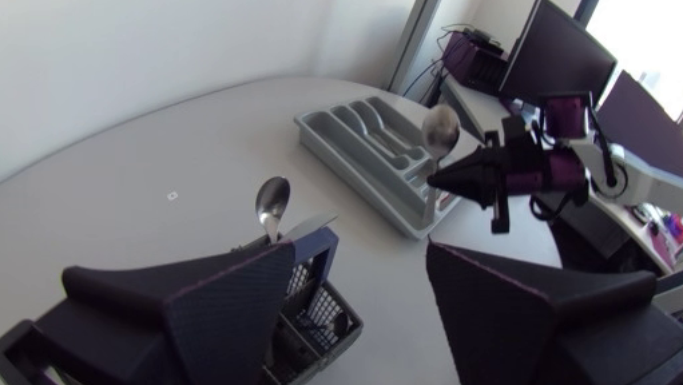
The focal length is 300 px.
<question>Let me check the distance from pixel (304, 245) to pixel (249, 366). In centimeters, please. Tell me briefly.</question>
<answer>Around 16.4 cm.</answer>
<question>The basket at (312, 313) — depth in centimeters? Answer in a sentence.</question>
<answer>I'd estimate 37.3 cm.</answer>
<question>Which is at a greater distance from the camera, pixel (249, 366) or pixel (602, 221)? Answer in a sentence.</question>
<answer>Pixel (602, 221) sits farther back.</answer>
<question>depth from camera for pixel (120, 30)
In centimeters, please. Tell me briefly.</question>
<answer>Close to 41.8 cm.</answer>
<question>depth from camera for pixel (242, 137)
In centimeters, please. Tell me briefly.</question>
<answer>62.1 cm from the camera.</answer>
